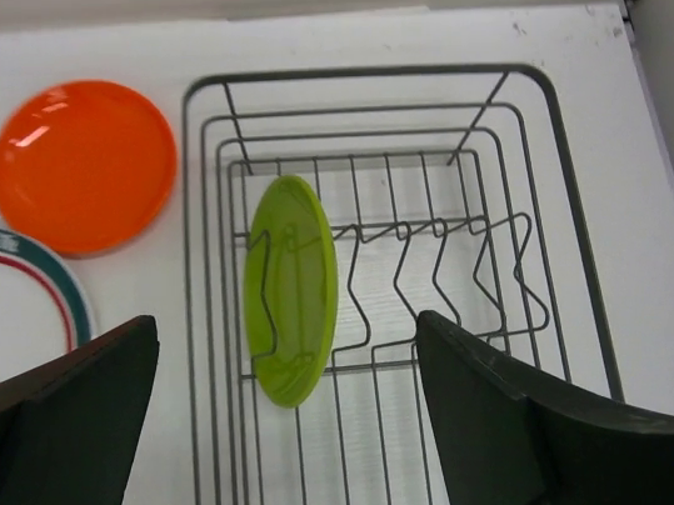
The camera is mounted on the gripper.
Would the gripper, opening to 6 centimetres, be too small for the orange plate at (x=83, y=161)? yep
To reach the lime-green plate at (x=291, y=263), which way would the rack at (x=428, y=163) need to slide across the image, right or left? left
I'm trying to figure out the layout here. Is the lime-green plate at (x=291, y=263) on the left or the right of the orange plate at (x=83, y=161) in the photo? right
